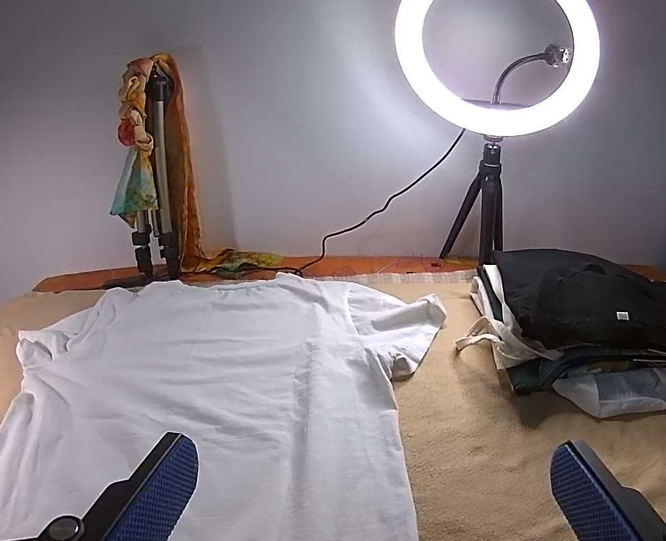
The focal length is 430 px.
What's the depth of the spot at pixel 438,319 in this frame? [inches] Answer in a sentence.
The spot at pixel 438,319 sits 19.9 inches from the camera.

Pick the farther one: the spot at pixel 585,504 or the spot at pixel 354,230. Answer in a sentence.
Of the spot at pixel 585,504 and the spot at pixel 354,230, the more distant from the viewpoint is the spot at pixel 354,230.

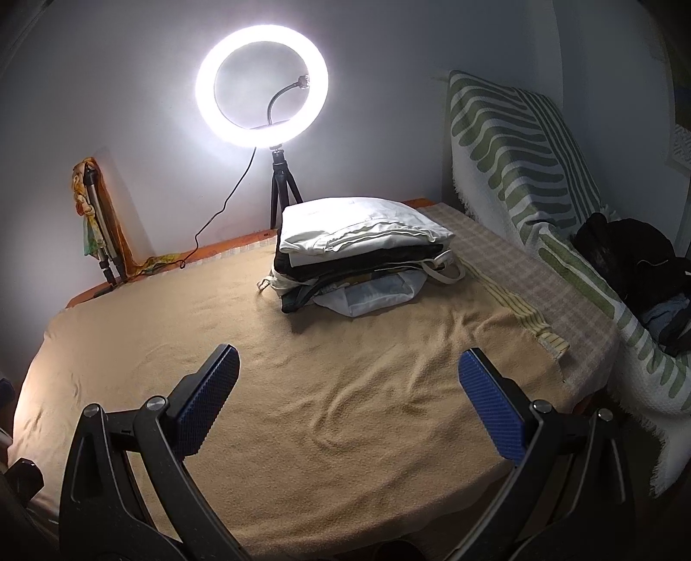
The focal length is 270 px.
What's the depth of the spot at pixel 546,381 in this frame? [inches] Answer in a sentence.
The spot at pixel 546,381 sits 9.3 inches from the camera.

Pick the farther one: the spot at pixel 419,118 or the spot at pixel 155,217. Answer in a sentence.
Of the spot at pixel 419,118 and the spot at pixel 155,217, the more distant from the viewpoint is the spot at pixel 419,118.

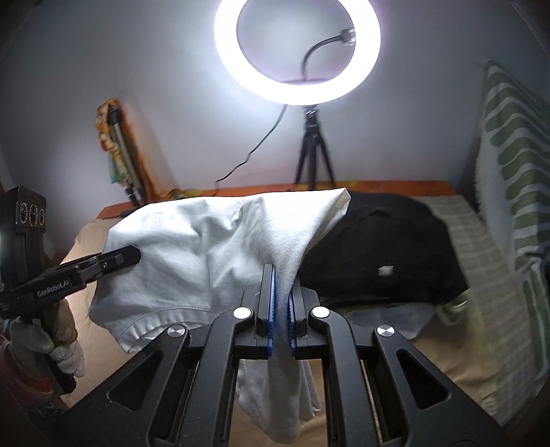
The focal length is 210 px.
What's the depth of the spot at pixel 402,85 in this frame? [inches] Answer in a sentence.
The spot at pixel 402,85 sits 13.7 inches from the camera.

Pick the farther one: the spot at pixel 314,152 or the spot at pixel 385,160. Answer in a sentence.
Of the spot at pixel 314,152 and the spot at pixel 385,160, the more distant from the viewpoint is the spot at pixel 385,160.

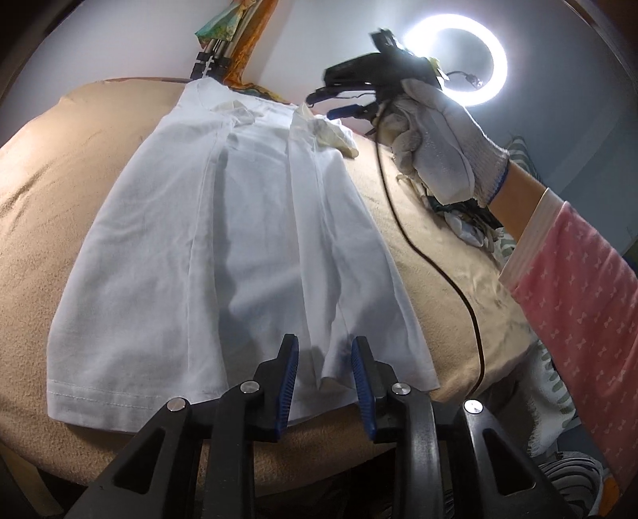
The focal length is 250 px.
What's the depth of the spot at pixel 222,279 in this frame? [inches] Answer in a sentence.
The spot at pixel 222,279 sits 5.7 inches from the camera.

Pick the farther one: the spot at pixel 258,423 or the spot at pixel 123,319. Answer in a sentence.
Of the spot at pixel 258,423 and the spot at pixel 123,319, the more distant from the viewpoint is the spot at pixel 123,319.

